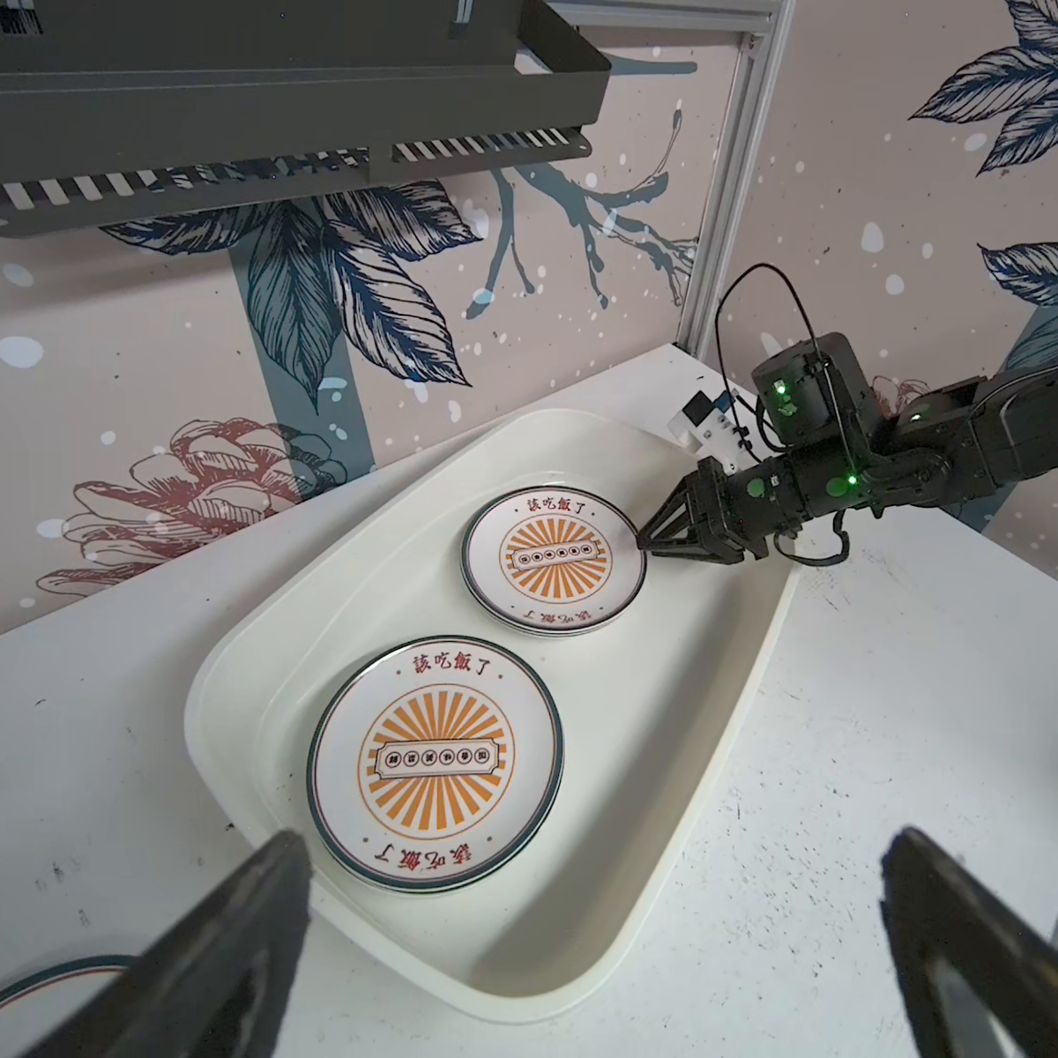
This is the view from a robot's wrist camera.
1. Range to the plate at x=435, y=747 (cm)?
44.6 cm
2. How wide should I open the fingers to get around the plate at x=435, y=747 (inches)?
7.0 in
